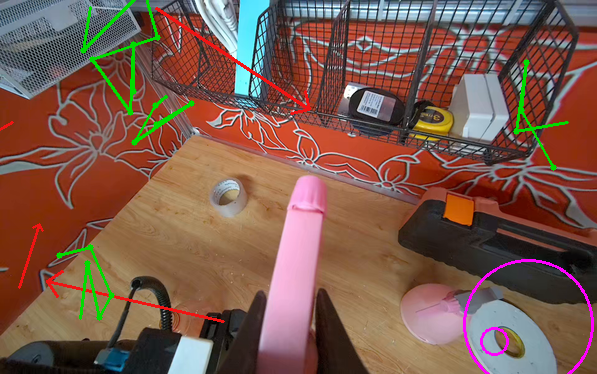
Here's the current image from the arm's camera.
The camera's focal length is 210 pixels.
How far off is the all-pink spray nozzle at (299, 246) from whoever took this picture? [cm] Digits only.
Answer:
7.4
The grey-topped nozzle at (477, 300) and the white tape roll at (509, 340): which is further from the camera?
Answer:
white tape roll
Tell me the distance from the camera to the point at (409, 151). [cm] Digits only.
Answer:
47.3
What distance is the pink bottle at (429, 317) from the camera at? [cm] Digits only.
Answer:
29.7
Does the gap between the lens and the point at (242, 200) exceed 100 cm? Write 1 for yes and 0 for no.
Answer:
0
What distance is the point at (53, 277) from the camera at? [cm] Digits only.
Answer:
57.6
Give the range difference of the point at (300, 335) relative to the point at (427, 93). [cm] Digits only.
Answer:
-30.3
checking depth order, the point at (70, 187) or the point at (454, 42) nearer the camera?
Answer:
point at (454, 42)
